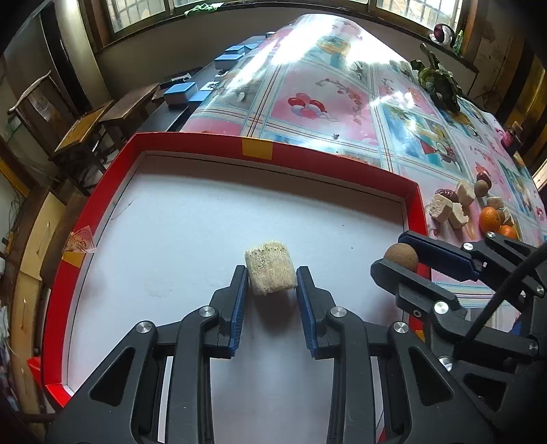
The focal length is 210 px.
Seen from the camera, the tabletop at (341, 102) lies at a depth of 23 cm.
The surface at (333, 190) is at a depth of 17 cm.
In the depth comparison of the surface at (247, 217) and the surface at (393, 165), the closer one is the surface at (247, 217).
